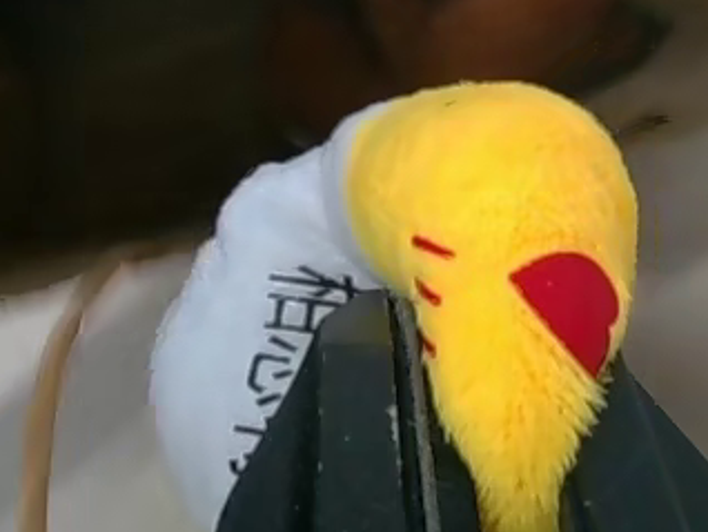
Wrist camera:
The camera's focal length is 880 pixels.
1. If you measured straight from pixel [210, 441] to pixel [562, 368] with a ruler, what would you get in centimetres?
Roughly 6.0 centimetres in a straight line.
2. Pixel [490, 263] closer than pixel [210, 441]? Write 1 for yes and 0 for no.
1
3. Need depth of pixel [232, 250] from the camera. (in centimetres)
That's 12.1 centimetres.
